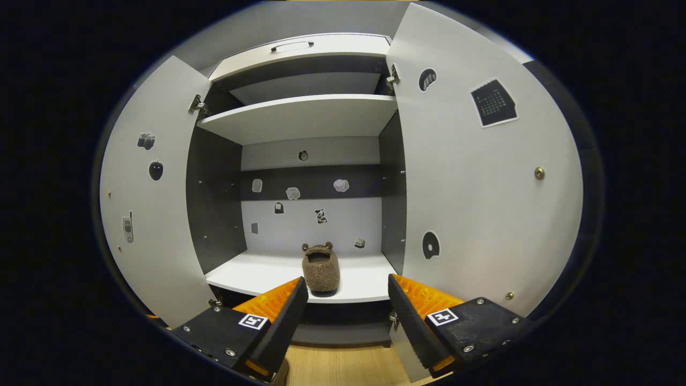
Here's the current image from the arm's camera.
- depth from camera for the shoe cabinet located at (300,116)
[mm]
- 393 mm
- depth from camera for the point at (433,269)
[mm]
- 187 mm
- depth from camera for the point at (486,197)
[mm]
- 106 mm
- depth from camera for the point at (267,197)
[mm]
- 549 mm
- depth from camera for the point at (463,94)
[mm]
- 104 mm
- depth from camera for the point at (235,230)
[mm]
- 502 mm
